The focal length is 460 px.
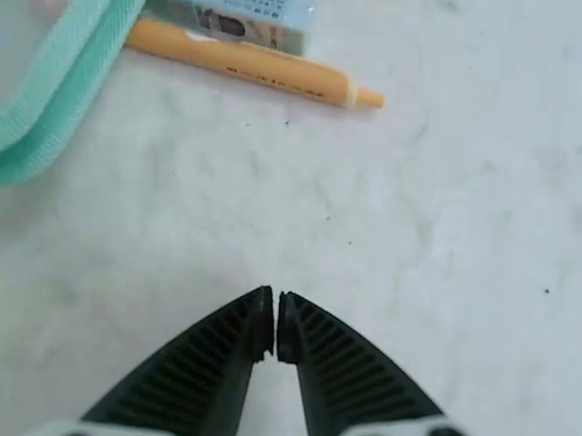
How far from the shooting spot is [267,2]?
7.21 inches

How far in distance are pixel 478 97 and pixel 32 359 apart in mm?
197

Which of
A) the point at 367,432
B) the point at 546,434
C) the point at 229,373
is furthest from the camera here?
the point at 546,434

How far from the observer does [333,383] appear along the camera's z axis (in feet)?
0.315

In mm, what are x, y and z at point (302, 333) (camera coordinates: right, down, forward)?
(3, 29, 114)

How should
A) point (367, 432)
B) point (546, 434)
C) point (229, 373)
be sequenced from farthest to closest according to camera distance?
point (546, 434) → point (229, 373) → point (367, 432)

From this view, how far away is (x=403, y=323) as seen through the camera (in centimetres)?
16.7

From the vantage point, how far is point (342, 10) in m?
0.202

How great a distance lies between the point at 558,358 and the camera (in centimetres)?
16.4

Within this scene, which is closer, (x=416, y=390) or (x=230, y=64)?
(x=416, y=390)

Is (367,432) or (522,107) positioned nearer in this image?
(367,432)

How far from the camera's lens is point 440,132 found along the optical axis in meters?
0.188

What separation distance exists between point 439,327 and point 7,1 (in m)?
0.213

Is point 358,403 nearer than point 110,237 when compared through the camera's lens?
Yes

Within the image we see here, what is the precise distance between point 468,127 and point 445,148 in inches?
0.54

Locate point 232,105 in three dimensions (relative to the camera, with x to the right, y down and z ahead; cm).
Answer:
(-2.4, -4.6, 18.9)

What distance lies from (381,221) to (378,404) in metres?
0.097

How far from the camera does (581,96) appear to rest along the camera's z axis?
19.3 centimetres

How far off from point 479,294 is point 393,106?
8.2 cm

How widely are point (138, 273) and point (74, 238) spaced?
0.028 m

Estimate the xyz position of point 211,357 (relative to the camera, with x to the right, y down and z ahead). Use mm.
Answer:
(-18, 32, 105)

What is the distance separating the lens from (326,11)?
0.663 ft

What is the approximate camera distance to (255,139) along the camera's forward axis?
0.609 feet
